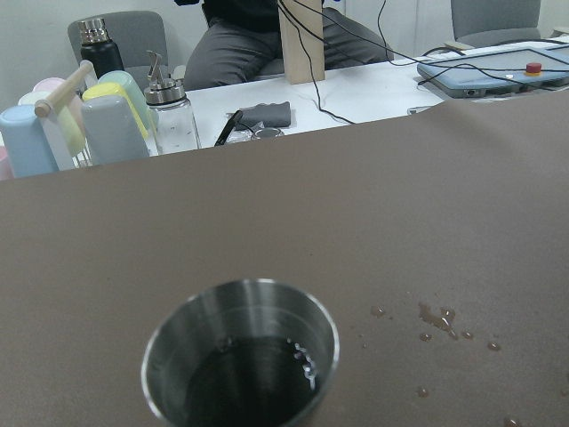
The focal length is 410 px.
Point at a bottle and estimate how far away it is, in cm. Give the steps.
Location: (100, 49)
Edge pixels: (81, 51), (113, 42)
Size in the image = sqrt((113 - 81)**2 + (51 - 42)**2) = 33 px
True size ~ 6.1 cm
Depth = focal length * true size / size in the image = 410 * 6.1 / 33 = 75.8 cm
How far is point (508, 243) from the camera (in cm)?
29.9
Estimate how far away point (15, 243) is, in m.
0.364
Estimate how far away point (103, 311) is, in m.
0.280
